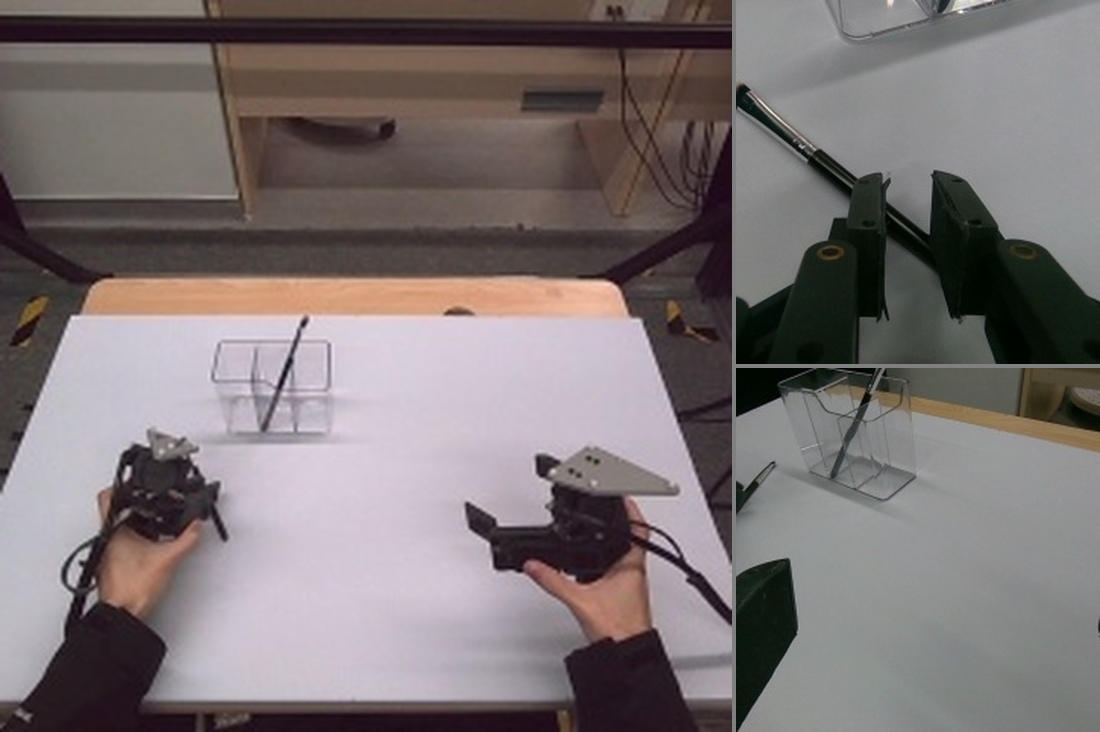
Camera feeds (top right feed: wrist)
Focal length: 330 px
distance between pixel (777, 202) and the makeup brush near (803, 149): 0.023 m.
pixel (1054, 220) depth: 0.124 m.
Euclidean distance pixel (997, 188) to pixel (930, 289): 0.045 m.
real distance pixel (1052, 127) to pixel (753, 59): 0.130 m.
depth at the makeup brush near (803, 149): 0.123 m.
